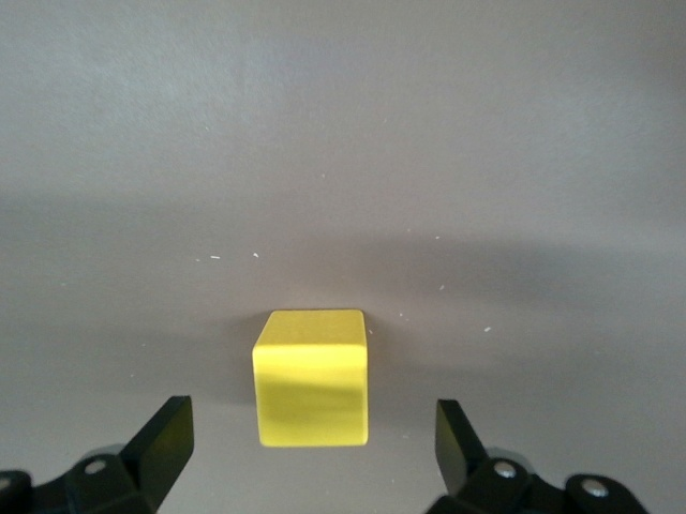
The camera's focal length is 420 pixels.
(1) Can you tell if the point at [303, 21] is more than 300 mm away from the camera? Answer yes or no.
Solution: no
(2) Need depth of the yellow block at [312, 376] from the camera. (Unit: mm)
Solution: 177 mm
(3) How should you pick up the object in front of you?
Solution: Center the open fingers on either side of the block, then close them gently on its opposite faces before lifting.
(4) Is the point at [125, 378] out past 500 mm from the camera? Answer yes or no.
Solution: no
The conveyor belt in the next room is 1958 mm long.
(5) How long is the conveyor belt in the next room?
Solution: The conveyor belt in the next room is 1958 mm long.
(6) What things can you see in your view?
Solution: I can see a yellow block on a plain grey surface, a few tiny pale specks, and two black gripper fingers.
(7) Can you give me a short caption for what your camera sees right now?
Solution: Yellow block between black gripper fingers
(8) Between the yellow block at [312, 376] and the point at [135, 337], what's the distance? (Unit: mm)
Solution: 112 mm
